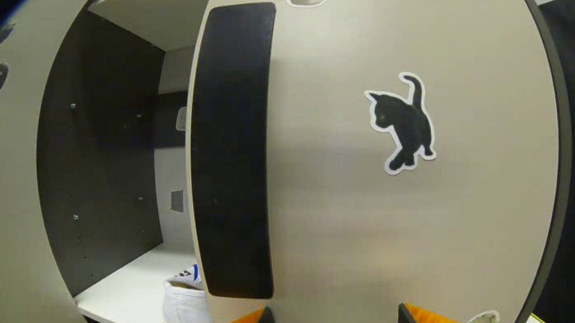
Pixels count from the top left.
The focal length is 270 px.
1. What's the camera depth reading for the long black handle at (230, 149)? Roughly is fine.
approx. 104 millimeters
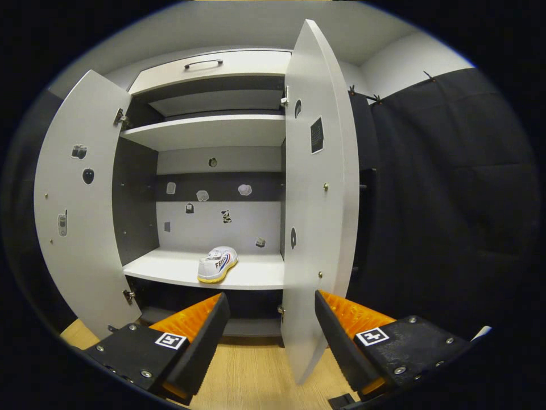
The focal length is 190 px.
2. What's the camera depth reading for point (160, 119)? Roughly is fine.
approx. 581 millimeters
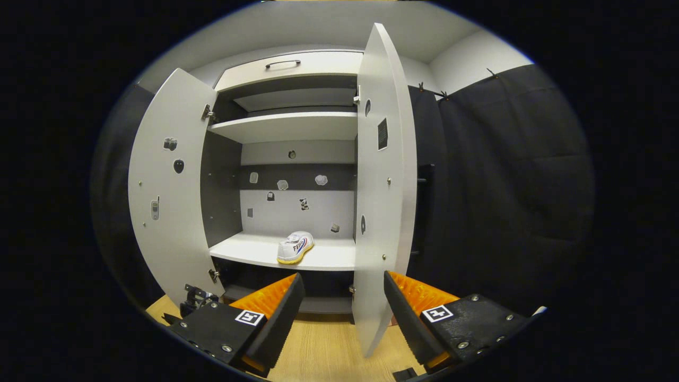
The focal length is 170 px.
3. What's the camera depth reading for point (350, 72)? Roughly is fine.
approx. 378 millimeters
